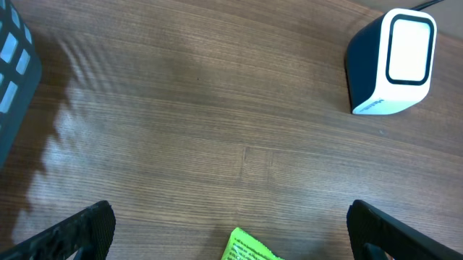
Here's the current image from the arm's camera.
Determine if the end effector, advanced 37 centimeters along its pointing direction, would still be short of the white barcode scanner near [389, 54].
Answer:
No
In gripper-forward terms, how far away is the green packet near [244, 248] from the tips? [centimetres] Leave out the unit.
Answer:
9.9
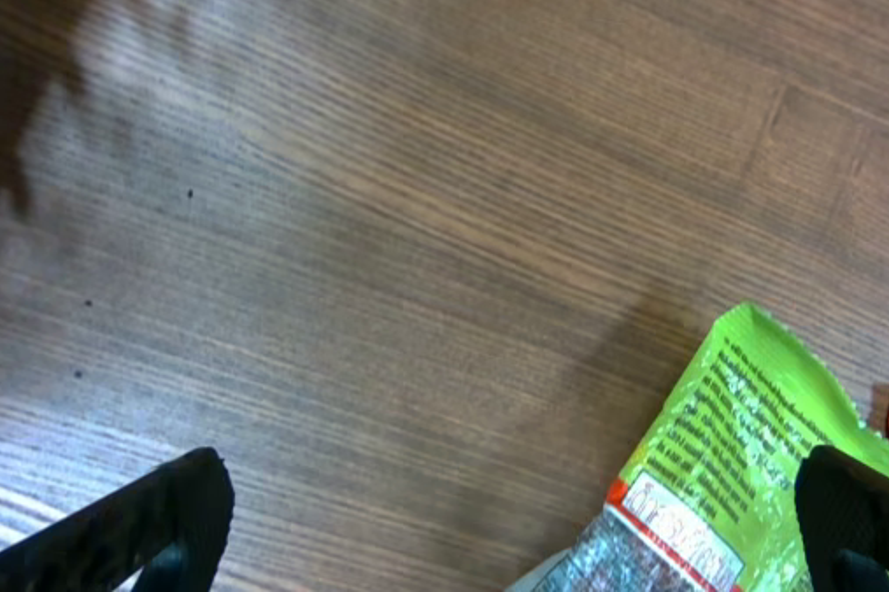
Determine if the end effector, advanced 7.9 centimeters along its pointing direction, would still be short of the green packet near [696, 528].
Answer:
No
